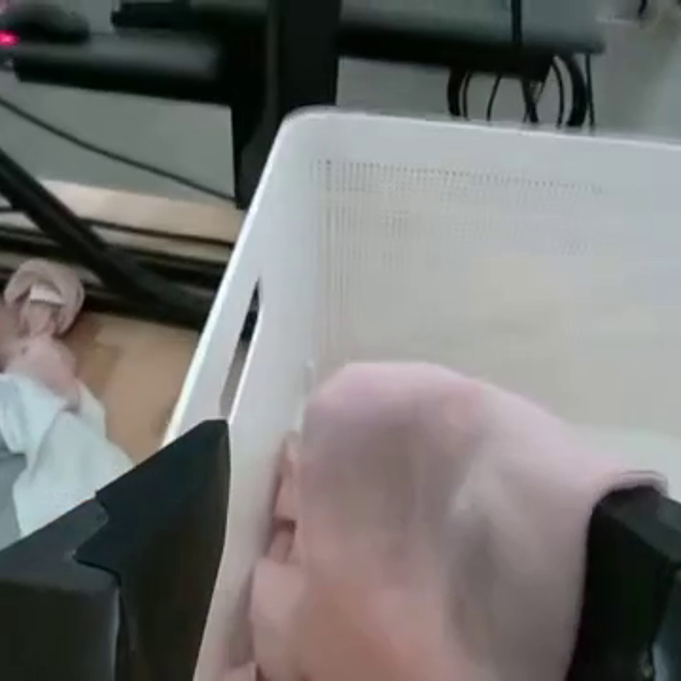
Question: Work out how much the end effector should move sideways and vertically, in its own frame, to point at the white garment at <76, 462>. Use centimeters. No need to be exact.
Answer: Shift 16cm to the left and 16cm down.

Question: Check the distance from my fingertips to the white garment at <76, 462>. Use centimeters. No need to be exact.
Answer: That's about 33cm.

